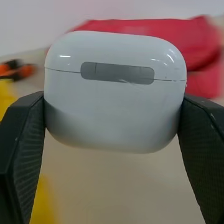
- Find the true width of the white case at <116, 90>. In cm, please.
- roughly 5.0 cm
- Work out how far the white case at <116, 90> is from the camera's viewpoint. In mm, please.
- roughly 86 mm
